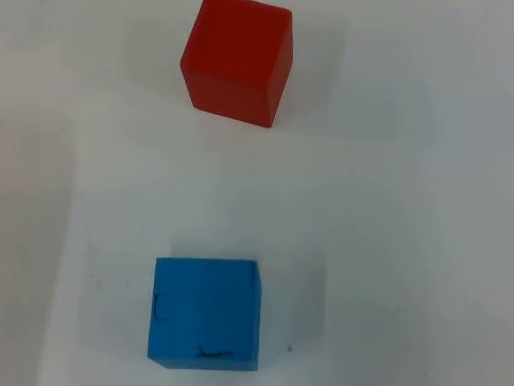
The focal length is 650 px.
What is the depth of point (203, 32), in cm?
34.8
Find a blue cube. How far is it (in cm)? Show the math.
Pixel: (205, 313)
Edge pixels: (151, 312), (259, 315)
Apparent span = √((259 - 151)² + (315 - 312)²) = 108 px
Actual span ≈ 5.1 cm
Depth = focal length · actual span / apparent span = 650 · 5.1 / 108 = 30.7 cm
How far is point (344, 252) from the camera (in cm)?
36.3
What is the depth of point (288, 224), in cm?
36.9
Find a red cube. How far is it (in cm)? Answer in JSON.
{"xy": [237, 61], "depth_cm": 34.3}
